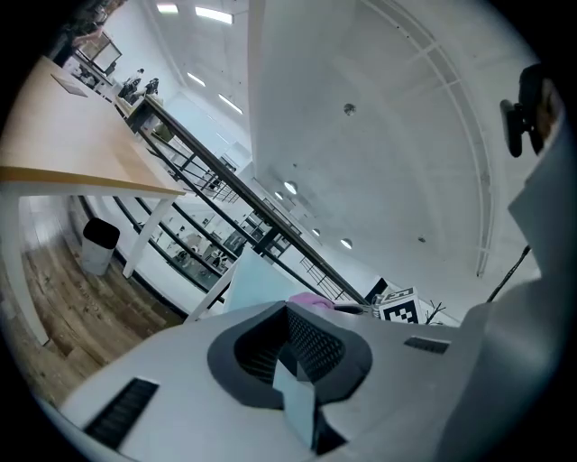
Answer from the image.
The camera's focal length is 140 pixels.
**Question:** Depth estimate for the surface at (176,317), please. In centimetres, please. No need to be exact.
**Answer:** 71 cm

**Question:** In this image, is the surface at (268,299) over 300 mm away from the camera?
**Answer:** yes

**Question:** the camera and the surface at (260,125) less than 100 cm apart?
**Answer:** no

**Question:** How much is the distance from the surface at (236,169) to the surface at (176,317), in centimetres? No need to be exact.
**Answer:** 531 cm

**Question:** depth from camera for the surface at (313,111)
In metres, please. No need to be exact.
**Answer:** 2.47 m

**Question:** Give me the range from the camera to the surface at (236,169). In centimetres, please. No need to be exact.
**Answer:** 490 cm

